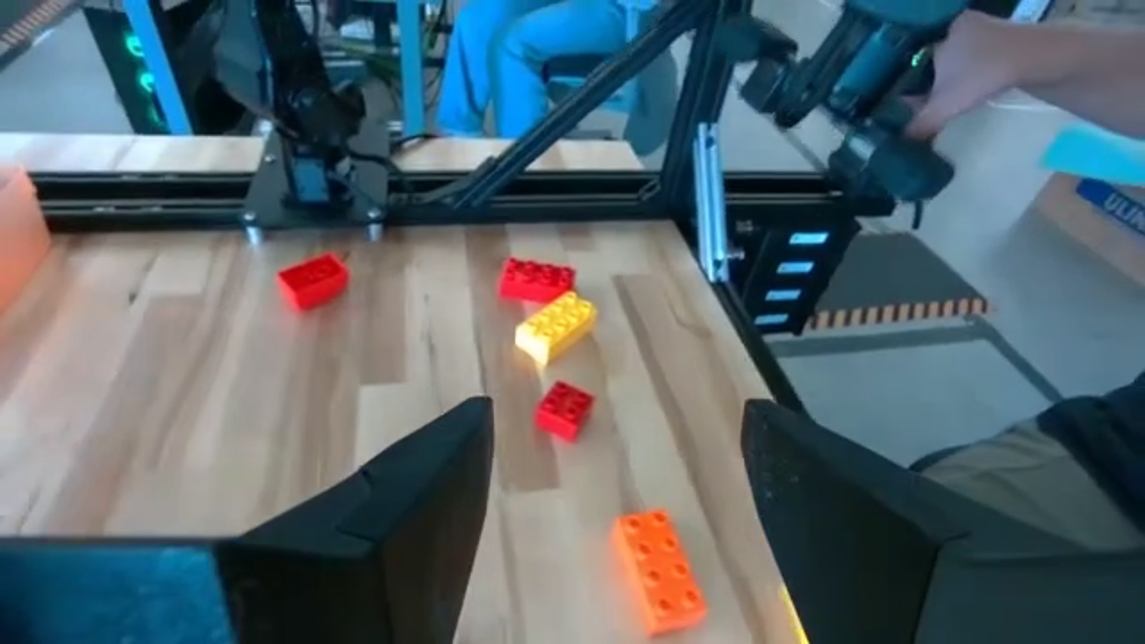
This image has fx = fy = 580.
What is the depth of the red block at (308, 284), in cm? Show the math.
Actual span ≈ 5.3 cm
Endpoints: (282, 295), (346, 270)
Span in the image = √((346 - 282)² + (295 - 270)²) = 69 px
Depth = focal length · actual span / span in the image = 580 · 5.3 / 69 = 44.6 cm
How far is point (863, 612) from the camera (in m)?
0.072
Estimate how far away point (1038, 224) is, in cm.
253.6
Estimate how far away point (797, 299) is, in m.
0.742
